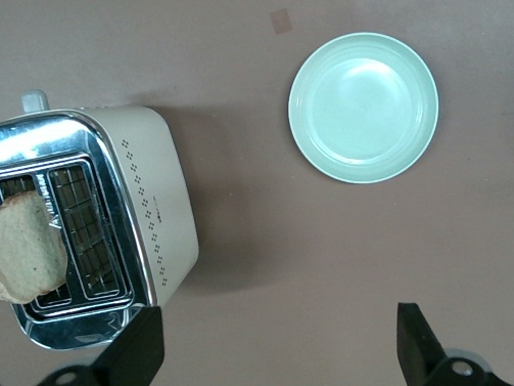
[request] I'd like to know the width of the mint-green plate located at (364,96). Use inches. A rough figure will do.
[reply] 8 in
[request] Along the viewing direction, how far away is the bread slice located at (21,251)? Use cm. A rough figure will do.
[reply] 38 cm
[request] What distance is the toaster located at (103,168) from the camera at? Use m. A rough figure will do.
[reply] 0.38 m
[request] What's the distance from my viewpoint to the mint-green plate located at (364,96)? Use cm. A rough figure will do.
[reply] 54 cm
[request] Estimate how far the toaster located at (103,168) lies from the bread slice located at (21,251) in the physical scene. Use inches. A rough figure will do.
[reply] 4 in
